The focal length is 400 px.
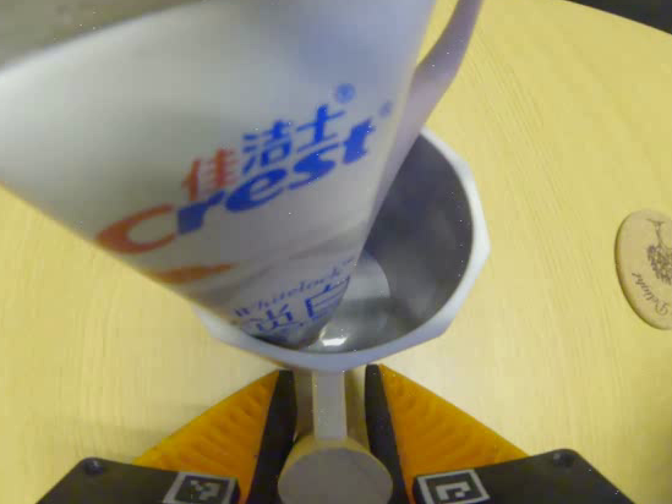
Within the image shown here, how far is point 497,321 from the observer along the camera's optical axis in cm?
21.2

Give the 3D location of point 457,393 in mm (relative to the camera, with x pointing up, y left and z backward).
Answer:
(-89, -65, -194)

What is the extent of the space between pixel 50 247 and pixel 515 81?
0.397m

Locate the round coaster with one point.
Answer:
(659, 267)

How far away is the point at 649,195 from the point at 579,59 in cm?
19.3

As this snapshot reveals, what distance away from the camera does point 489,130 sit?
0.871 feet

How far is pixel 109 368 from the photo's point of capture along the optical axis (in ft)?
0.609

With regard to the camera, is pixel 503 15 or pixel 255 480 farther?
pixel 503 15

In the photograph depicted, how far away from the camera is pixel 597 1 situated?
1.236 ft

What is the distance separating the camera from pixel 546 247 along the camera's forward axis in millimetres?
231

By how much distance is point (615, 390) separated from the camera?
0.194 m

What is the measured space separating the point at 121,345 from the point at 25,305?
3.18 inches

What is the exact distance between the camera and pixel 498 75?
29.2 centimetres

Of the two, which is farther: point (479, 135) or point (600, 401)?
point (479, 135)

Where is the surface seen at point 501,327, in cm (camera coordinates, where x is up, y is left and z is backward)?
(-5.2, -9.5, -21.0)

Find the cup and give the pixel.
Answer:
[392, 264]

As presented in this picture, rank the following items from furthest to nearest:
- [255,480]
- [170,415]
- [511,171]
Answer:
1. [511,171]
2. [170,415]
3. [255,480]

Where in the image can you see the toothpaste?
(184, 130)

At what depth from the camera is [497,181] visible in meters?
0.249

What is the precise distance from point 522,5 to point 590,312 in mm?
415
